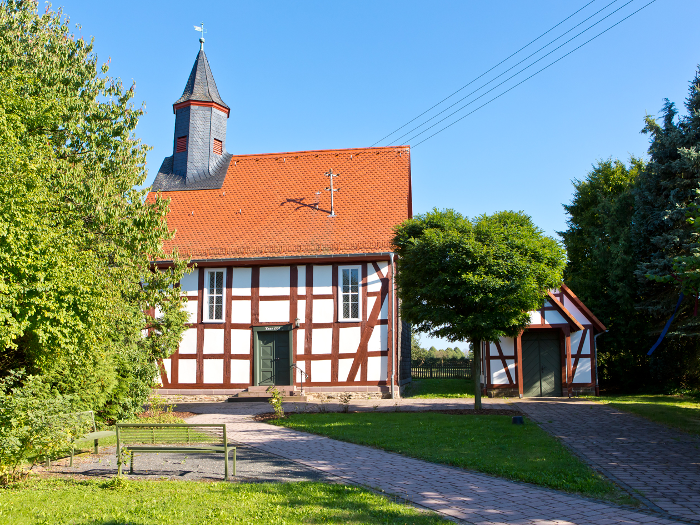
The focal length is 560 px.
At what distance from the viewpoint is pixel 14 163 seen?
8.71 metres

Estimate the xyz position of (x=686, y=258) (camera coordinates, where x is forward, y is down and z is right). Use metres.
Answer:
(10.43, -0.07, 6.19)

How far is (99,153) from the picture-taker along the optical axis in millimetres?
13732

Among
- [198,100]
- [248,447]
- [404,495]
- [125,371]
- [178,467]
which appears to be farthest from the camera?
[198,100]

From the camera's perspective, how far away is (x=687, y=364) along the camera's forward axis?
65.1ft

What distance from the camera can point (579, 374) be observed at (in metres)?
18.8

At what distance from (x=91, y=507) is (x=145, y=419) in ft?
23.9

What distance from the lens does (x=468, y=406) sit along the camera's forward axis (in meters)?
15.7

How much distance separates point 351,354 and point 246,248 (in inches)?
204

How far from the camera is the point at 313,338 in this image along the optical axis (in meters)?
18.9

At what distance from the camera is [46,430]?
7.16 metres

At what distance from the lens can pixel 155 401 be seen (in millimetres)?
14064

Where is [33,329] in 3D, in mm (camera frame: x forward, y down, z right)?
(8470, 1014, -4824)

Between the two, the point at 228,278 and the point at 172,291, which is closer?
the point at 172,291

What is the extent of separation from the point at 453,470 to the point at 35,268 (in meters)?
6.84

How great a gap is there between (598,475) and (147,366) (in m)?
9.76

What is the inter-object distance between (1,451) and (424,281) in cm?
979

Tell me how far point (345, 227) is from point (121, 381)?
10.2 meters

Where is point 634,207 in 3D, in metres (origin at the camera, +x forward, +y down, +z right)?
(20.78, -2.02, 10.46)

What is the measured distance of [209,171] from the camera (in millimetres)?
23214

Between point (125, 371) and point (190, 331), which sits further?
point (190, 331)

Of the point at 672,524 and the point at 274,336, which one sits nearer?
the point at 672,524

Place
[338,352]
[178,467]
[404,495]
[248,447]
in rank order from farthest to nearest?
[338,352]
[248,447]
[178,467]
[404,495]
